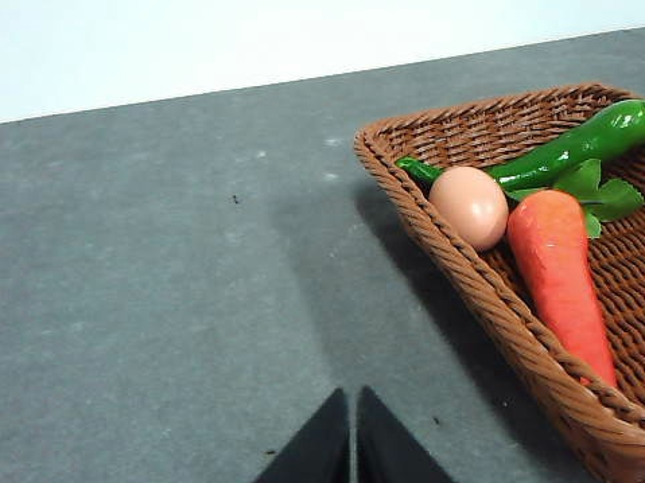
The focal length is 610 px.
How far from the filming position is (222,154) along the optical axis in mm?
568

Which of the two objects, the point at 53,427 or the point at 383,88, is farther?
the point at 383,88

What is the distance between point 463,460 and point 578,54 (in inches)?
23.76

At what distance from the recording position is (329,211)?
453 millimetres

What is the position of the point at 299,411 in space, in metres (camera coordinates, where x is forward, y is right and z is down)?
(0.289, -0.011, 0.081)

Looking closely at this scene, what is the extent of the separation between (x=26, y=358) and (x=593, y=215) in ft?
1.102

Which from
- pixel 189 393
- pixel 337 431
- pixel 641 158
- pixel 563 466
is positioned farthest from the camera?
pixel 641 158

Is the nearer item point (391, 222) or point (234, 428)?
point (234, 428)

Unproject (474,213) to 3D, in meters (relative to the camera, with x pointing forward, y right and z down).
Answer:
(0.341, 0.086, -0.016)

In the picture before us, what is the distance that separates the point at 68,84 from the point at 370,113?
0.333 metres

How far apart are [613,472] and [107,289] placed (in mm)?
306

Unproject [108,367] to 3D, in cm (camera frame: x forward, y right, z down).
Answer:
(33.1, -11.4, 6.7)

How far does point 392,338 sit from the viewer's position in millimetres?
326

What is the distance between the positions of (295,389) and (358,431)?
0.041 meters

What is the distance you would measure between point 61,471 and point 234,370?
89 millimetres

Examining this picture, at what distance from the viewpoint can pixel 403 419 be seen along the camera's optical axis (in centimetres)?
27.7

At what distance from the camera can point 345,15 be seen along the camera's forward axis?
2.297 feet

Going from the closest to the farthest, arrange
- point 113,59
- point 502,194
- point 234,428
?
point 234,428 < point 502,194 < point 113,59

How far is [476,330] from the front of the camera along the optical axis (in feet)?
1.060

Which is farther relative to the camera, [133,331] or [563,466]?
[133,331]

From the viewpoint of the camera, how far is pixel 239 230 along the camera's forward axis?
1.455 ft

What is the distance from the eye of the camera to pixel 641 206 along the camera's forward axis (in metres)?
0.387

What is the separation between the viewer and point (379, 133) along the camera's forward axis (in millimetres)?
403
